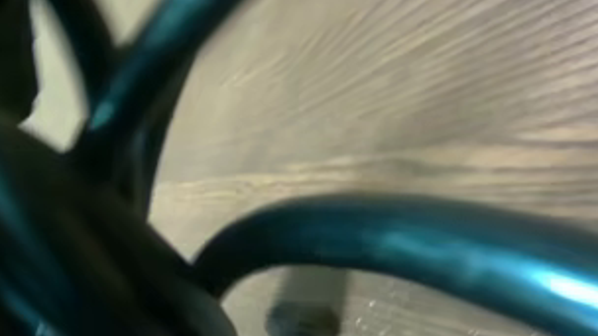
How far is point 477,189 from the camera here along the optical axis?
309mm

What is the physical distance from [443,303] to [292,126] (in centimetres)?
25.0

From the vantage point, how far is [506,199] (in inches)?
11.47

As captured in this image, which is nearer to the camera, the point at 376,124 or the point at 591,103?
the point at 591,103

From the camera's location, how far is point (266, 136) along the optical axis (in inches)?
21.59

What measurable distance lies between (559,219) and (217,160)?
1.332 feet

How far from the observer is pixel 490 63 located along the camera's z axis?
0.347 metres

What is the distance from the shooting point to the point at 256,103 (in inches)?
23.78

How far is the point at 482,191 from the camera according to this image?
30.6cm

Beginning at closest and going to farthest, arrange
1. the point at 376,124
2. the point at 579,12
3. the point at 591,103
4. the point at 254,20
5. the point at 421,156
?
the point at 591,103, the point at 579,12, the point at 421,156, the point at 376,124, the point at 254,20

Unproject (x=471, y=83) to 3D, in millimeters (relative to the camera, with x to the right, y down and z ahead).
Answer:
(84, -42, 352)

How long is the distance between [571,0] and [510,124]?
0.062 m

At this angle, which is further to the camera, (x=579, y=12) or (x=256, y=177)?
(x=256, y=177)

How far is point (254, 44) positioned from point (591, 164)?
47.6 cm

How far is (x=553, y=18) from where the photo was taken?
32.5cm

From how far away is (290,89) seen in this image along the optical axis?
1.817 ft

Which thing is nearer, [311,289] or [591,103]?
[591,103]

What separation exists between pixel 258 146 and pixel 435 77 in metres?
0.206

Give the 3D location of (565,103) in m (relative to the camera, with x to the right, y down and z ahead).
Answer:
(0.107, -0.026, 0.293)

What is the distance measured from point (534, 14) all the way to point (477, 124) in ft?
0.193

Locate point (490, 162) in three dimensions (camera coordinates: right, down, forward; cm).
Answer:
(8.4, -0.2, 31.1)

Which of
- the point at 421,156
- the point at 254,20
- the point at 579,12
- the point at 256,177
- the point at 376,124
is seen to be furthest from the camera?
the point at 254,20

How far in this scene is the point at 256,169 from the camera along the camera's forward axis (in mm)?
530
